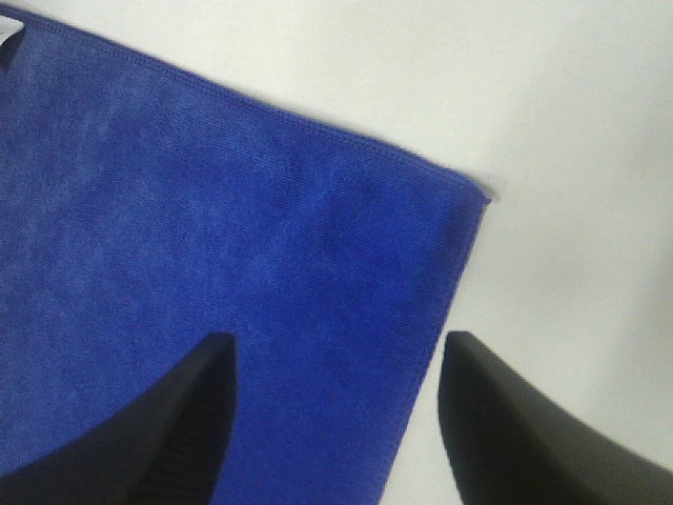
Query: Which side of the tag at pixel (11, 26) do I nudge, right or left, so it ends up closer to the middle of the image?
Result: left
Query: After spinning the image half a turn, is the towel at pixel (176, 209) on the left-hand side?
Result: no
